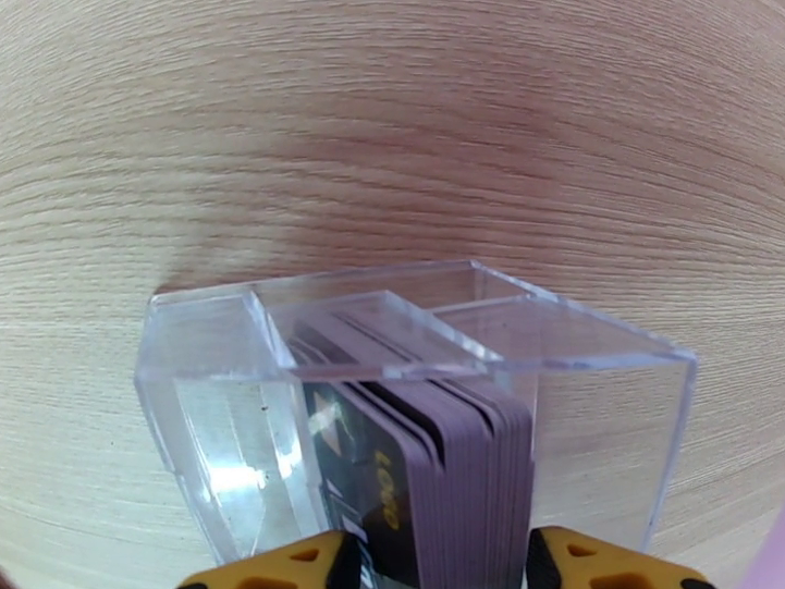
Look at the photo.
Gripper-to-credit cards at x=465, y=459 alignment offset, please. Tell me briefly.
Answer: Just 0.2 cm right and 3.3 cm up.
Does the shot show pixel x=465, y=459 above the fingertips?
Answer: Yes.
